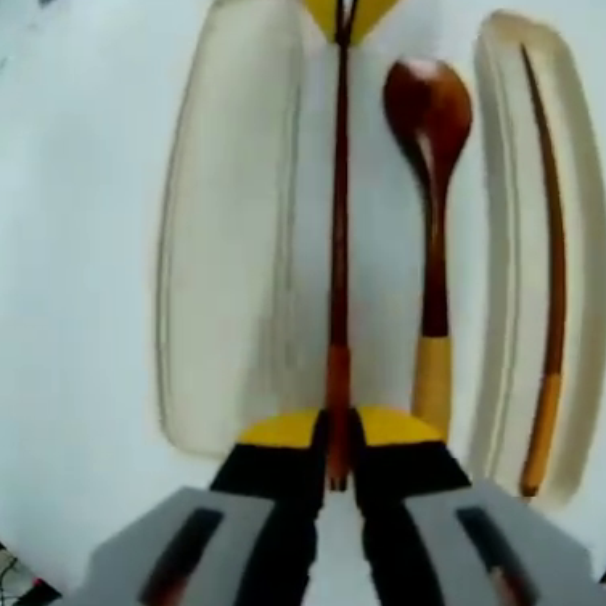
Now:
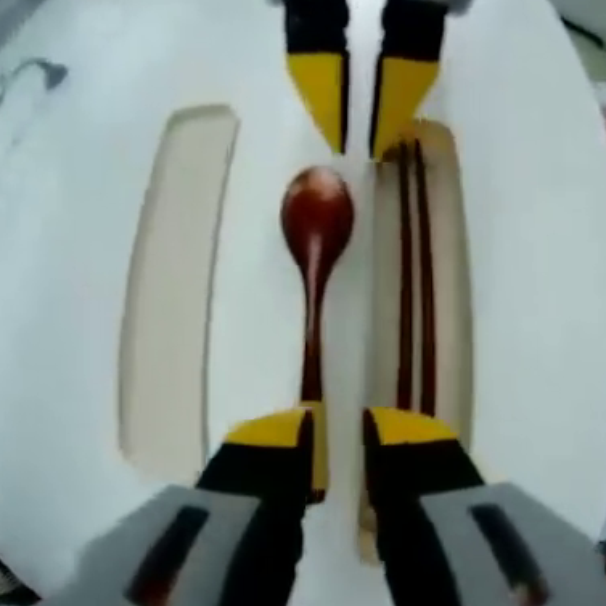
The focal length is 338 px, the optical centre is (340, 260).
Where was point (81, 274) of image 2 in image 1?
[92, 191]
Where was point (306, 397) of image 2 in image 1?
[428, 334]
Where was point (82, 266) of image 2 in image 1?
[94, 181]
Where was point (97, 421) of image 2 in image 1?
[125, 391]
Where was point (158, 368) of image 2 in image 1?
[214, 308]
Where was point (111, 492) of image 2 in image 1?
[152, 481]
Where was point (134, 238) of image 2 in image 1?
[168, 136]
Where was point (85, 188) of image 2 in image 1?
[96, 88]
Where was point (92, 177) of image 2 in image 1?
[104, 74]
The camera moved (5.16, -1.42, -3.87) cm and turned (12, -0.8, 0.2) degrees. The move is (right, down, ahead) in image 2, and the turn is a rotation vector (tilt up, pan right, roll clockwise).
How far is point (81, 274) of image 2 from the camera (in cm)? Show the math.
Match in image 1: (92, 191)
Lens distortion: too large to triangulate
Depth by eye ≈ 17.5 cm
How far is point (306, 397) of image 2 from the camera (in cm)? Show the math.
Match in image 1: (428, 334)
Lens distortion: too large to triangulate
Depth by eye ≈ 15.1 cm
